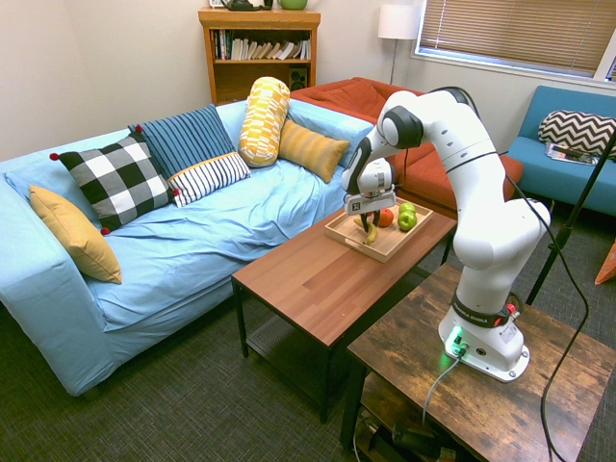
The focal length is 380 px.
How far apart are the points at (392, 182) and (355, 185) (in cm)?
13.6
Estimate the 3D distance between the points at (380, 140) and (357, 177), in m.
0.16
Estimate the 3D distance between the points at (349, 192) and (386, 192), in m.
0.21
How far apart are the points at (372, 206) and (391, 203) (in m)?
0.08
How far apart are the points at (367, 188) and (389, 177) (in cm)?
8.3
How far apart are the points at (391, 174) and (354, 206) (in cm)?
21.2
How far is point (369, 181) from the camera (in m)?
1.25
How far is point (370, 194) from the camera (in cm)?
139.4
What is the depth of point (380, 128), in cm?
108.8
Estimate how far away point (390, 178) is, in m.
1.27
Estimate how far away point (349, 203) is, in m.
1.42
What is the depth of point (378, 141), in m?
1.10
